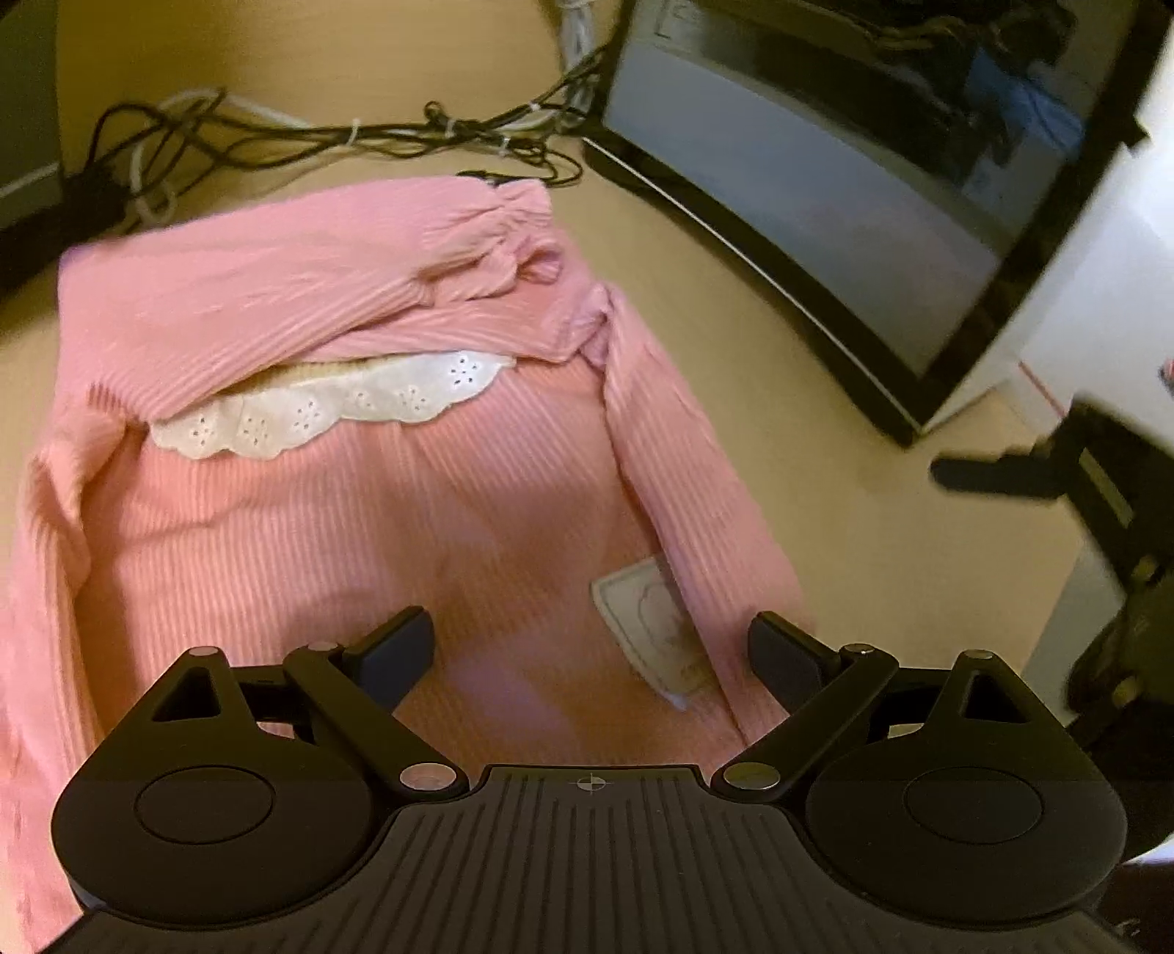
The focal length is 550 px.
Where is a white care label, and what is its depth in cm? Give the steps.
Pixel: (654, 624)
Opposite edges: (623, 568), (686, 709)
Span in the image = sqrt((686 - 623)**2 + (709 - 568)**2) = 154 px
True span ~ 4.9 cm
Distance = focal length * true span / span in the image = 550 * 4.9 / 154 = 17.5 cm
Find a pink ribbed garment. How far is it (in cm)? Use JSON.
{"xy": [412, 500], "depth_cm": 16.6}
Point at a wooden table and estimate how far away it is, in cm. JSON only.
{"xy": [866, 529], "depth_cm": 24.1}
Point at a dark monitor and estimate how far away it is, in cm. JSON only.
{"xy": [844, 184], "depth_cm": 25.9}
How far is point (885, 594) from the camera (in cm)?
22.0
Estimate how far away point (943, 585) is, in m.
0.23
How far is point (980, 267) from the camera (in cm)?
21.2
